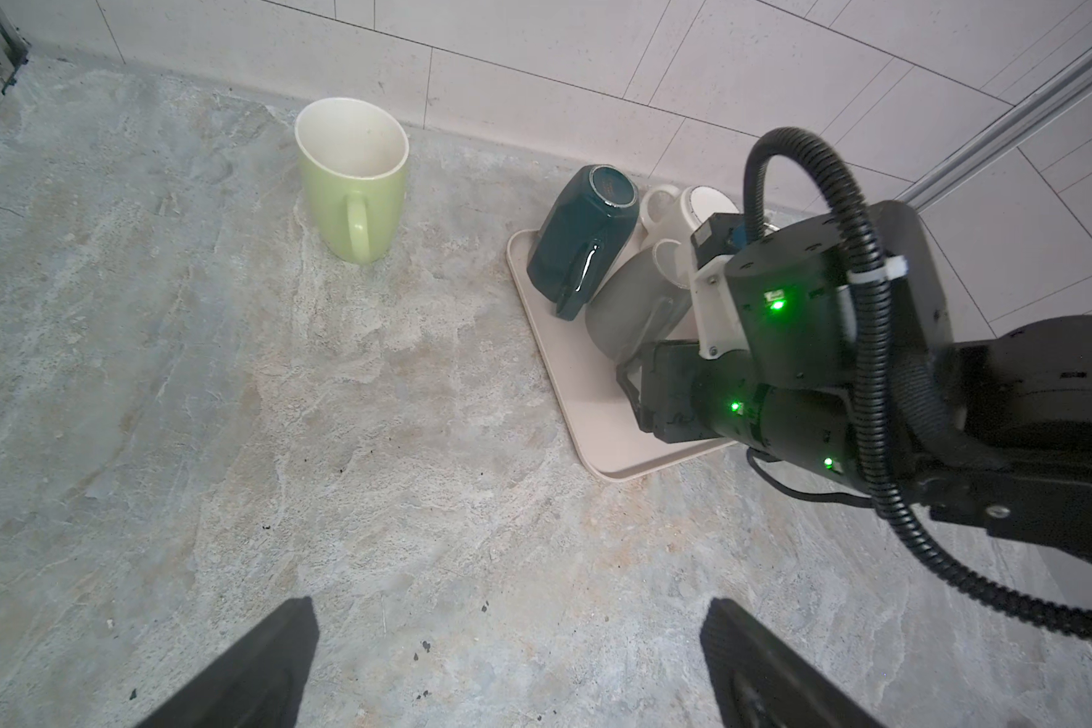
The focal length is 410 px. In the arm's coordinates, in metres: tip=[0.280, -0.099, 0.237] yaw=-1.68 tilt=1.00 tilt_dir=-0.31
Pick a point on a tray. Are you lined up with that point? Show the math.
Tray: pixel (577, 405)
Going straight down, the gripper lands at: (414, 614)
Gap right in the image ~ 0.135 m
Gap up in the image ~ 0.165 m
Image right, in the arm's axes = (cos(yaw), sin(yaw)) = (cos(-1.68), sin(-1.68)) = (-0.109, -0.994)
Image up, in the arm's axes = (-sin(yaw), cos(yaw)) = (0.994, -0.109)
Move = gap right * image right + gap up * image up = 0.135 * (-0.109, -0.994) + 0.165 * (0.994, -0.109) = (0.149, -0.152) m
Goal = tip + move = (0.280, -0.099) + (0.149, -0.152) = (0.429, -0.251) m
Length of the move = sqrt(0.149**2 + (-0.152)**2) = 0.213 m
Lined up (within 0.02 m)? 0.213 >= 0.02, so no
